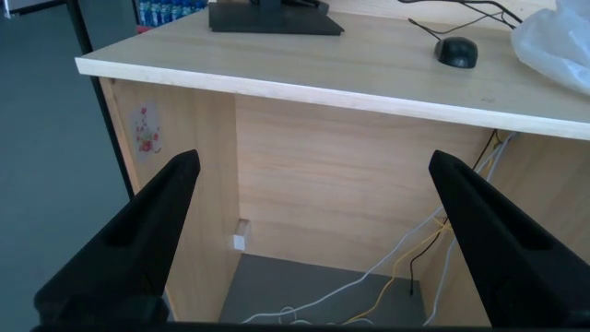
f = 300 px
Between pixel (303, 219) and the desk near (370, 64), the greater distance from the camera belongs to pixel (303, 219).
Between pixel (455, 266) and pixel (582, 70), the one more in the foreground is pixel (582, 70).
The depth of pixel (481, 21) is sixty-seven centimetres.
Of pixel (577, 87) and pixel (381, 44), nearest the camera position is pixel (577, 87).
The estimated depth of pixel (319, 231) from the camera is one hundred ten centimetres.
